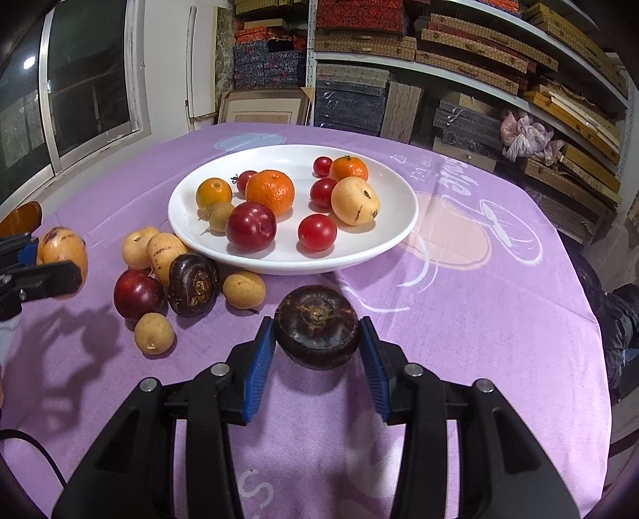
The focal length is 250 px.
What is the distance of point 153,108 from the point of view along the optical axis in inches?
37.92

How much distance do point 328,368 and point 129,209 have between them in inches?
13.54

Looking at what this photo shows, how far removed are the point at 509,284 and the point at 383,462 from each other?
216 millimetres

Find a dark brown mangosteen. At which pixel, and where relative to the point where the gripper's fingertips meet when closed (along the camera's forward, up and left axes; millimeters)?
(316, 325), offset (-19, 8, 1)

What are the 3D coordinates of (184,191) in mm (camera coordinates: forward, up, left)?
(233, 78, 144)

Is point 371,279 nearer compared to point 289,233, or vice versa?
point 371,279

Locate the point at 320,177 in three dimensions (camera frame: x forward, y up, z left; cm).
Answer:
(31.6, 11.6, -0.5)

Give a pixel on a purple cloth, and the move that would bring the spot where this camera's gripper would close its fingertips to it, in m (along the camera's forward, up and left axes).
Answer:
(478,319), offset (0.040, -0.011, -0.135)

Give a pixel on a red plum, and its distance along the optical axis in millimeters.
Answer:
[137,294], 134 millimeters

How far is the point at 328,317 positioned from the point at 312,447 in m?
0.075

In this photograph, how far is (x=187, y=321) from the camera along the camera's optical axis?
0.520 feet

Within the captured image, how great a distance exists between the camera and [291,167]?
33.1cm

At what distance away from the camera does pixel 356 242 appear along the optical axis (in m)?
0.217

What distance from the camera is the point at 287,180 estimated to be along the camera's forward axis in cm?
22.4

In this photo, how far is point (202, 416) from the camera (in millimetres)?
55

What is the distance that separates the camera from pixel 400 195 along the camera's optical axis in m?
0.253

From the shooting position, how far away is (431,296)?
188mm

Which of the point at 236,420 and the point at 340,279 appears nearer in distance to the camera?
the point at 236,420

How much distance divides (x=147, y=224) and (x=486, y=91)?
1362 mm
